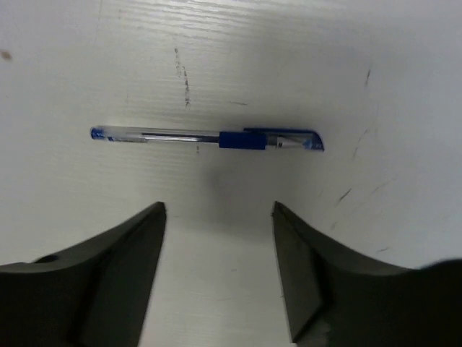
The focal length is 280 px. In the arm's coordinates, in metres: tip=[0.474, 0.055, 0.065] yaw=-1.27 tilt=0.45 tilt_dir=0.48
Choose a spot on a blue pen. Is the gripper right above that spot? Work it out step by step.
Blue pen: pixel (258, 139)
Spot straight below the gripper: (228, 170)
Gap right in the picture ~ 0.019 m
Gap up in the picture ~ 0.025 m
Picture right, in the arm's axes = (cos(yaw), sin(yaw)) = (cos(-1.27), sin(-1.27)) = (0.296, -0.955)
Picture up, in the arm's axes = (-sin(yaw), cos(yaw)) = (0.955, 0.296)
Move = gap right * picture right + gap up * picture up = 0.019 * (0.296, -0.955) + 0.025 * (0.955, 0.296) = (0.029, -0.011) m
New position = tip + move = (0.474, 0.055) + (0.029, -0.011) = (0.503, 0.044) m
Distance to move = sqrt(0.029**2 + (-0.011)**2) = 0.031 m
Lined up (within 0.02 m)? 0.031 >= 0.02, so no
